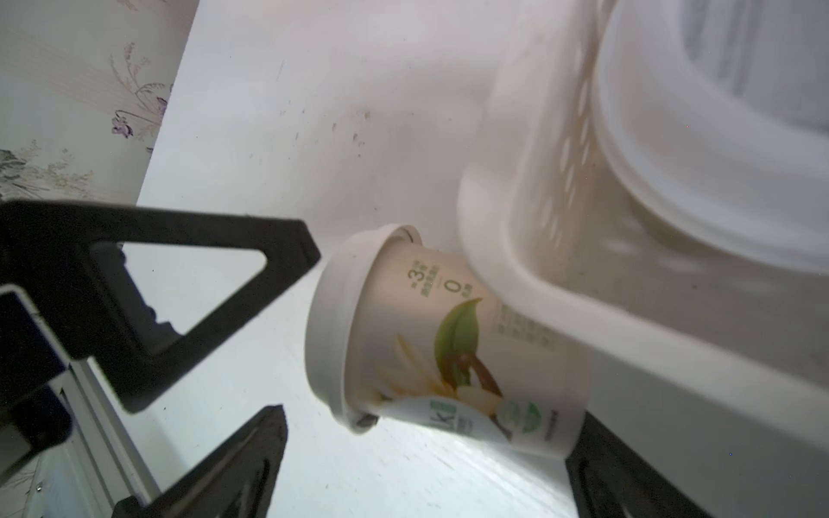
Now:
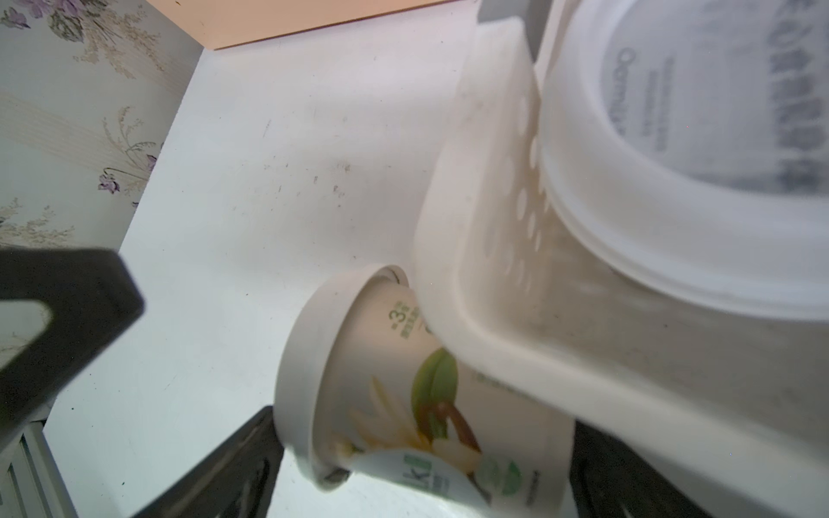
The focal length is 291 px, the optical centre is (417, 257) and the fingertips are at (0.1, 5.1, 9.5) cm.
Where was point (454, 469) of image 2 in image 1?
[477, 411]
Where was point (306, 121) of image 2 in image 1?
[323, 61]
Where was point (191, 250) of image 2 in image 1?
[210, 199]
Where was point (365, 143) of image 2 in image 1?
[386, 88]
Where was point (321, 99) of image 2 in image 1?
[339, 37]
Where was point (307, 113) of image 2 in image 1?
[324, 52]
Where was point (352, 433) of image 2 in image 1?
[380, 384]
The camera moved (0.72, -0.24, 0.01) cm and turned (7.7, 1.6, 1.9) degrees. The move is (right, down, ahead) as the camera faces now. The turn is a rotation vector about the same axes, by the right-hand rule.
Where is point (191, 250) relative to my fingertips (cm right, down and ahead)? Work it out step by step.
Match in image 1: (210, 199)
Lens distortion: small
Without the rotation = (210, 199) rotated by (-7.7, -1.6, -1.9) degrees = (200, 245)
Parallax in x = 200 - 191 = 9 px, too small to triangulate
Depth by eye ≈ 25.2 cm
Right of the camera = (x - centre x) · depth / focal length = (191 - 417) · 25.2 / 291 = -19.6 cm
Down from the camera = (y - centre y) · depth / focal length = (250 - 257) · 25.2 / 291 = -0.6 cm
From the fingertips = (right, down, depth) - fingertips = (-19.6, -0.6, 25.2) - (0.1, 5.1, 9.5) = (-19.7, -5.7, 15.7) cm
Is that point where the fingertips would close? no
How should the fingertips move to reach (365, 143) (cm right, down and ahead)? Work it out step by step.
Match in image 1: (386, 88)
Lens distortion: small, but non-square pixels can throw off triangulation
Depth by eye ≈ 18.9 cm
Right of the camera ≈ -3.4 cm
Down from the camera ≈ -6.9 cm
From the fingertips = (right, down, depth) - fingertips = (-3.4, -6.9, 18.9) - (0.1, 5.1, 9.5) = (-3.5, -12.0, 9.4) cm
Is that point where the fingertips would close? no
